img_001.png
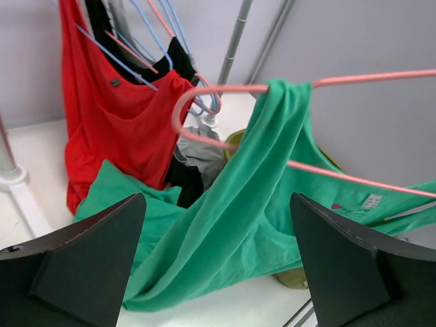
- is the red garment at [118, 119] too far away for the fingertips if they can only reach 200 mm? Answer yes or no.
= Yes
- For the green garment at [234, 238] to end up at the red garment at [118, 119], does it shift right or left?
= left
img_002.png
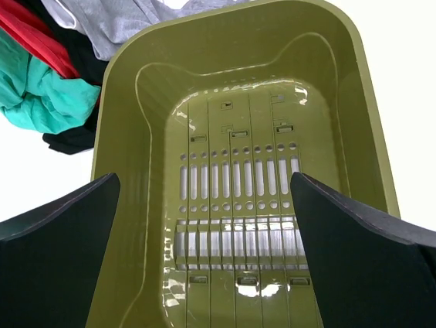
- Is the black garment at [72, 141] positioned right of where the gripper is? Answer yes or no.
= No
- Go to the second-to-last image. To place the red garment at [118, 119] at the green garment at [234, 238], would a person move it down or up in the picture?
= down
